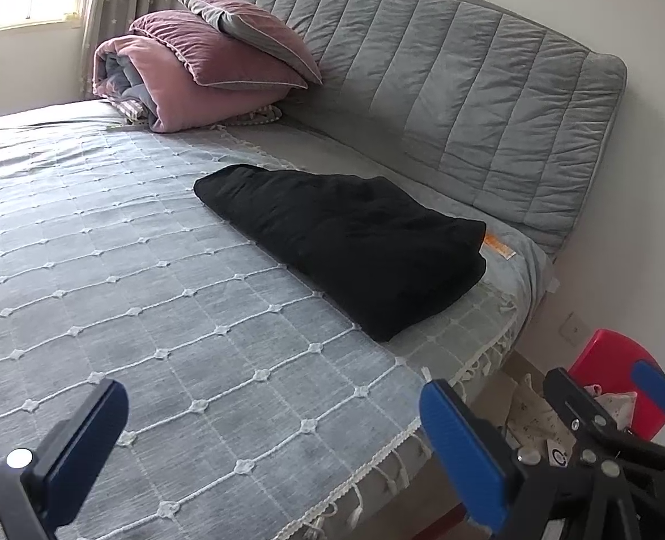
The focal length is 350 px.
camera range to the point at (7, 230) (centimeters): 37.7
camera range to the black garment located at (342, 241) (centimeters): 41.7
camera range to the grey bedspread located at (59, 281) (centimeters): 33.7
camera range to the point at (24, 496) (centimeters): 4.0
